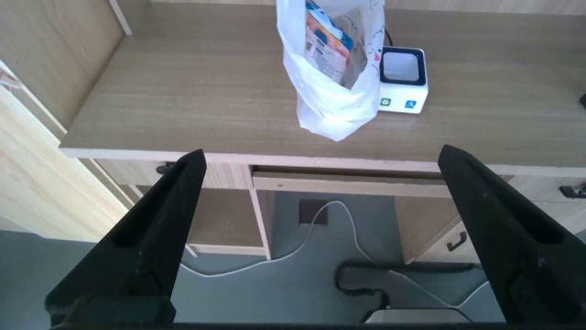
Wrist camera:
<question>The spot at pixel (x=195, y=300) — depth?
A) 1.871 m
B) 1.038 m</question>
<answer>B) 1.038 m</answer>
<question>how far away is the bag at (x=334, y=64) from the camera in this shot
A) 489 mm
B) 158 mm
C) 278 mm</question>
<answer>A) 489 mm</answer>
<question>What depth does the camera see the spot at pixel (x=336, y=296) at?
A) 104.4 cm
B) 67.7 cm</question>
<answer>A) 104.4 cm</answer>
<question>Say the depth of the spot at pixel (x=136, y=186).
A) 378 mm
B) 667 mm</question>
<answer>B) 667 mm</answer>
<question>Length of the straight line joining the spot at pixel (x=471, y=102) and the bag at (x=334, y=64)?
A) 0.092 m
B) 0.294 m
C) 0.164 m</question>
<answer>B) 0.294 m</answer>
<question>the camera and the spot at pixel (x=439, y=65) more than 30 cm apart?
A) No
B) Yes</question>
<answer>B) Yes</answer>
